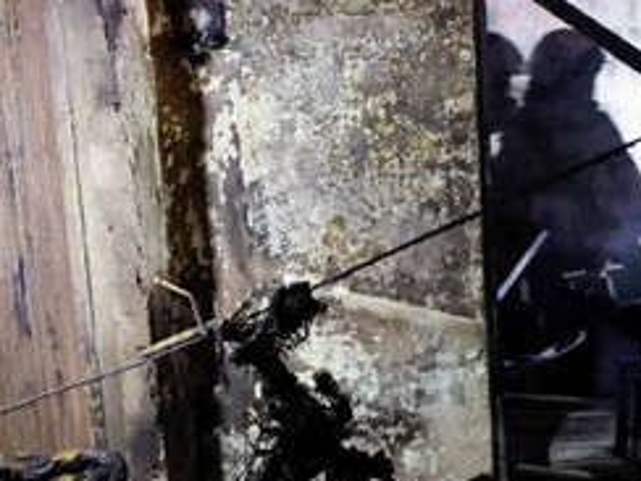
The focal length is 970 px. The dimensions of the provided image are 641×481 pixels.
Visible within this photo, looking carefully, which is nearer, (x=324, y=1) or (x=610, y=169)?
(x=324, y=1)

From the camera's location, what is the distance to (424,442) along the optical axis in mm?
4515

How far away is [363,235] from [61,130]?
1555 millimetres

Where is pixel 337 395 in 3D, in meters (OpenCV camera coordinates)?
(0.07, 0.63, 3.93)

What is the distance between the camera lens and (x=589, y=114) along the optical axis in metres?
11.4

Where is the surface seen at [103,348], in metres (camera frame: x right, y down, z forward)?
(-1.07, 0.53, 4.72)

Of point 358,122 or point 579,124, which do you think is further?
point 579,124

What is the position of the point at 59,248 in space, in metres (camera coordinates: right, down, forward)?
(-1.30, 0.04, 4.77)

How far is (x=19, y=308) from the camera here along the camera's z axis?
480 centimetres

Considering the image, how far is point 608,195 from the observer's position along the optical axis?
449 inches

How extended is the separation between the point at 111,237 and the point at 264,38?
45.9 inches

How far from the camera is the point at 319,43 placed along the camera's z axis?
441cm

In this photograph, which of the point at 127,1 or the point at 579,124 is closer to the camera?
the point at 127,1

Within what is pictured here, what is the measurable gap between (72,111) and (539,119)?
7.67m

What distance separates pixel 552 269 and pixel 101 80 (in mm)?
7460

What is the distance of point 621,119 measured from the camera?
37.4ft

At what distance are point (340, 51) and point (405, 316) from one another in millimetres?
1223

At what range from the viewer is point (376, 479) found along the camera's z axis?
4.19 m

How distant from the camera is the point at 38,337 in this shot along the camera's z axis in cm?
482

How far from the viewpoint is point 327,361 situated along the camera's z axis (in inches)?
177

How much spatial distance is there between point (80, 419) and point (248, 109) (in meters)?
1.83
